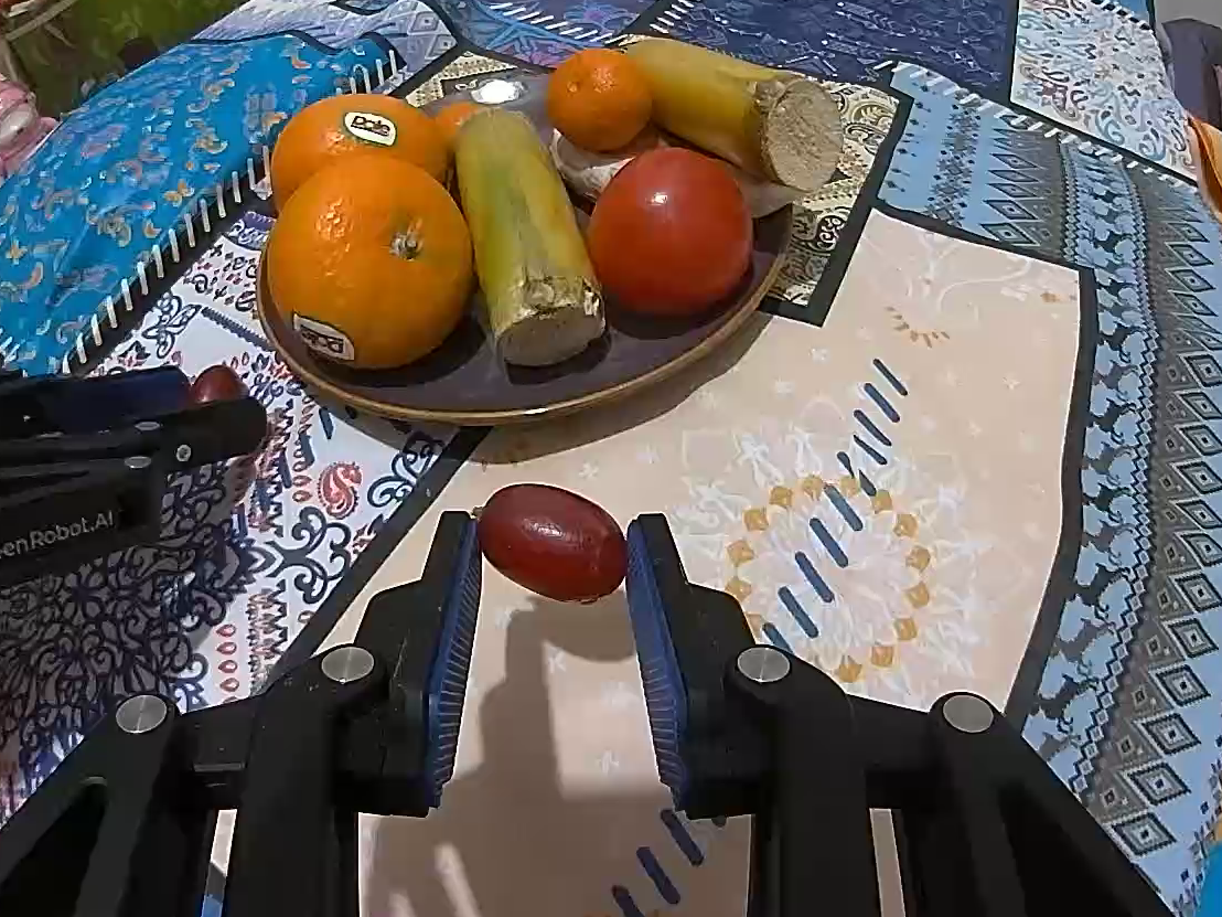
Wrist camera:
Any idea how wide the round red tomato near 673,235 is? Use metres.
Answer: That'd be about 0.046 metres.
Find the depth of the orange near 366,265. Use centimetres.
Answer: The depth is 17.6 centimetres.
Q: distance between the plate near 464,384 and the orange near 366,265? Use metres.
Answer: Close to 0.046 metres.
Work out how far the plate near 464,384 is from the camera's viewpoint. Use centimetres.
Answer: About 19.8 centimetres from the camera.
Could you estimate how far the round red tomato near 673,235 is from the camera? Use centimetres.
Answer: I'd estimate 17.7 centimetres.
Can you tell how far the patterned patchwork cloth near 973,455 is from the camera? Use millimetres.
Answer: Somewhere near 166 millimetres.
